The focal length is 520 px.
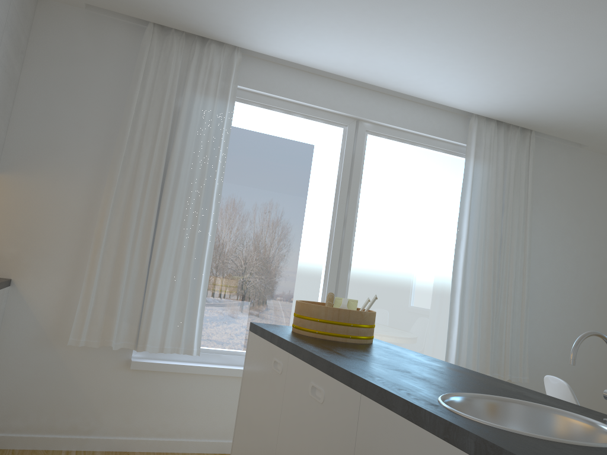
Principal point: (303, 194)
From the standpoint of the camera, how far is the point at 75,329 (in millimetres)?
3124

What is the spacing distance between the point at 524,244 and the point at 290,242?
2.03 m

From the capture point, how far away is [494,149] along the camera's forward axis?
4370 mm

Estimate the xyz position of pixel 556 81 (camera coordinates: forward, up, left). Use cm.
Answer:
(349, 75, -168)

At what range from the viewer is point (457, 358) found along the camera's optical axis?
4006 mm

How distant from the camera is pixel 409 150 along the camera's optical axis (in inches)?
168

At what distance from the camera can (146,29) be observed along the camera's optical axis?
3460 mm

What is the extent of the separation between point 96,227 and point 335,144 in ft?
5.98

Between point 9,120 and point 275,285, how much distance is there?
2.02 meters

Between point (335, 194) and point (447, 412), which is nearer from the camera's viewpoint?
point (447, 412)

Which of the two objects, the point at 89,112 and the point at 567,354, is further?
the point at 567,354

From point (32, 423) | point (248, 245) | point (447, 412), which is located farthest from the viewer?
point (248, 245)

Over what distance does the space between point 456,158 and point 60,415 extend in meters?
3.43

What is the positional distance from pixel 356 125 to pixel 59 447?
9.67ft

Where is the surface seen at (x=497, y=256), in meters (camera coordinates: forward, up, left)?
(4.23, -0.50, -1.56)

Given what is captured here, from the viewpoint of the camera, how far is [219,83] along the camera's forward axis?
3589mm

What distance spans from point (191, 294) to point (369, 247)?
142 cm

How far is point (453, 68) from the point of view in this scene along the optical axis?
3.51 m

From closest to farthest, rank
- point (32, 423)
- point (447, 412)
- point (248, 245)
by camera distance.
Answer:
point (447, 412) → point (32, 423) → point (248, 245)

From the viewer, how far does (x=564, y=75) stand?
3.38m

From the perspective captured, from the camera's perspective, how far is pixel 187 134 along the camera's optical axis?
3.46m

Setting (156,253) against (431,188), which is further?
(431,188)

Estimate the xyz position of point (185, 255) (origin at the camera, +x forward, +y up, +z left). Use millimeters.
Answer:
(3379, -395, 762)
